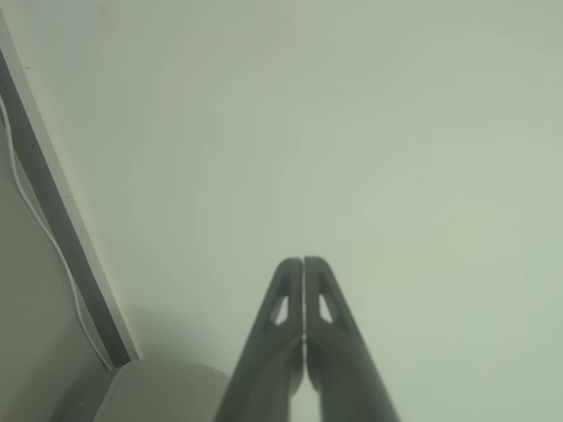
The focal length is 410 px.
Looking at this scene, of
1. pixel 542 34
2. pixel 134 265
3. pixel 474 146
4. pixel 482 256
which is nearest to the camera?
pixel 542 34

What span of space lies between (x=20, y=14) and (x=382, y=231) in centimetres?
63.9

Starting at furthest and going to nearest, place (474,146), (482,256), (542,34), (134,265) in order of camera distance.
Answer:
1. (134,265)
2. (482,256)
3. (474,146)
4. (542,34)

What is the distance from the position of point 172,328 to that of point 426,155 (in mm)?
617

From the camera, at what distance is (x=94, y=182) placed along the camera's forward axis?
734 millimetres

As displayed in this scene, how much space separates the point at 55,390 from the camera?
74.8cm

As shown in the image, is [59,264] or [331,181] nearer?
[331,181]

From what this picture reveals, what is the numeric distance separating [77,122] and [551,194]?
0.774m

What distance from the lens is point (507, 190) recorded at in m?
0.647

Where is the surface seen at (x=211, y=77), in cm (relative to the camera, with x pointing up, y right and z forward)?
(19.5, -10.1, 62.4)

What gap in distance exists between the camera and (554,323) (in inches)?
29.24

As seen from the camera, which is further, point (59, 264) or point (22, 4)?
point (59, 264)

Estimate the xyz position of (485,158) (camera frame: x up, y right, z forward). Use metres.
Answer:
(0.083, 0.320, 0.628)

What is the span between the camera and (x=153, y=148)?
0.690 metres

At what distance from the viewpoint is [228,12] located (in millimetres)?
580

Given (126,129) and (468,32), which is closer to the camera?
(468,32)

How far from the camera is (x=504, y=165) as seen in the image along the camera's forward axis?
629 millimetres

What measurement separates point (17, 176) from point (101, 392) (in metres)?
0.397

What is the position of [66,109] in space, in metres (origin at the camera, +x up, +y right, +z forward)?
(0.160, -0.337, 0.677)

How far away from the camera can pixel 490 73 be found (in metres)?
0.573

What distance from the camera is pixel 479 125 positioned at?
1.994ft

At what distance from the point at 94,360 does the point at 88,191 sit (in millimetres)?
381

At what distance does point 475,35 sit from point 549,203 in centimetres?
30.2
